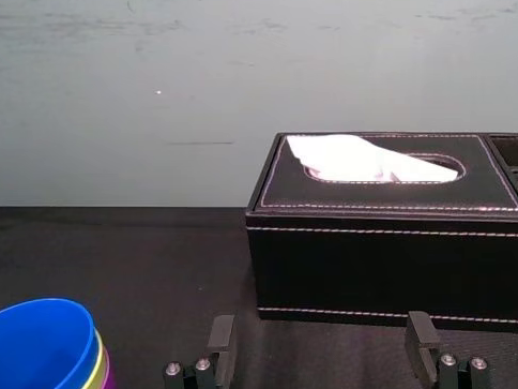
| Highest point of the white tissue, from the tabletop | 11.3 cm |
